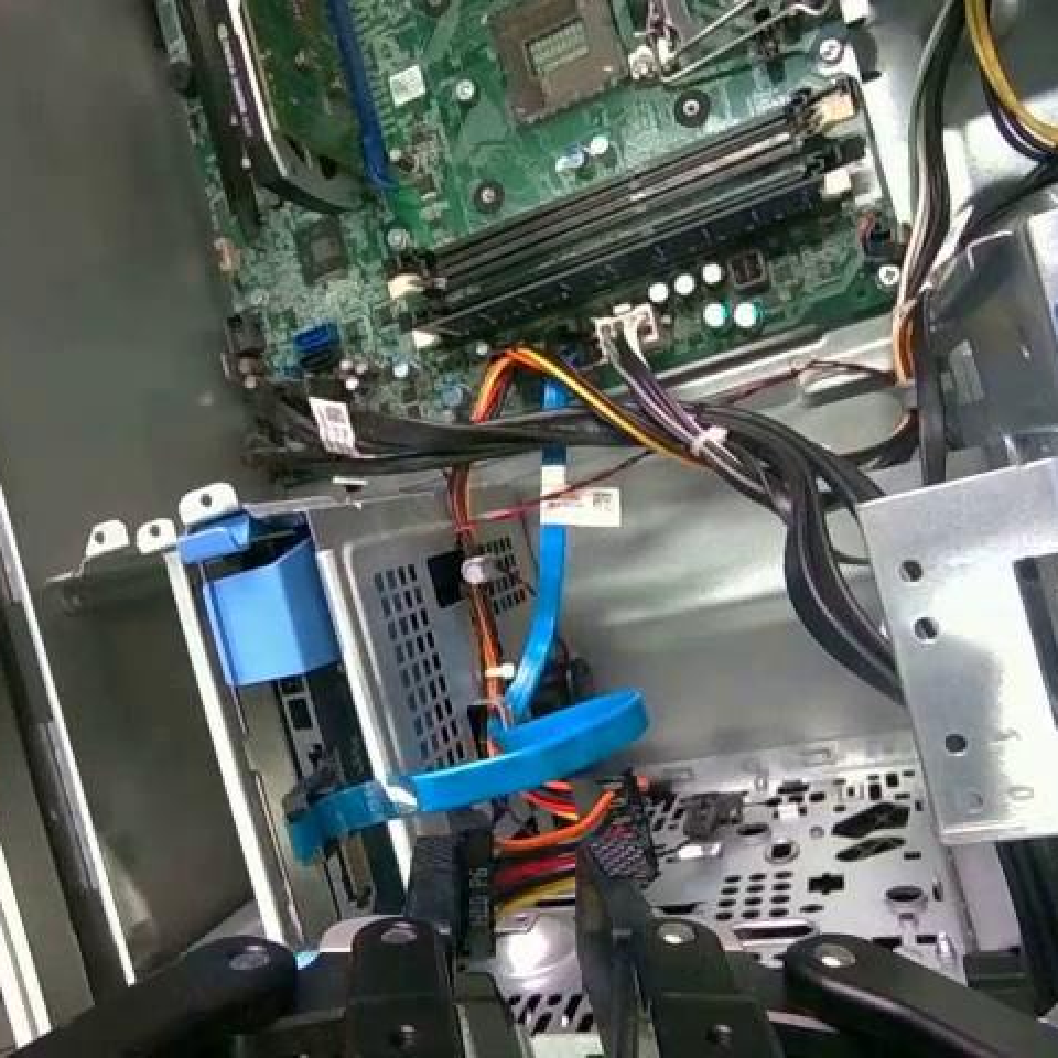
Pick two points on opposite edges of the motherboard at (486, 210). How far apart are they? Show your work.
Actual size: about 25.9 cm
Edge pixels: (210, 210), (889, 210)
Size in the image = 889 - 210 = 679 px
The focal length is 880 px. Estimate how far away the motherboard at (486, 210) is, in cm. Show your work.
Distance = focal length * actual size / size in the image = 880 * 25.9 / 679 = 33.6 cm
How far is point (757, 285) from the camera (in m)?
0.279
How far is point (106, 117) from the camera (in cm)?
32.0
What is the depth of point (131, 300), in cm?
30.7
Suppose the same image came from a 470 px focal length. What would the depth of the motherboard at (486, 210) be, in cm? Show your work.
Distance = focal length * actual size / size in the image = 470 * 25.9 / 679 = 17.9 cm
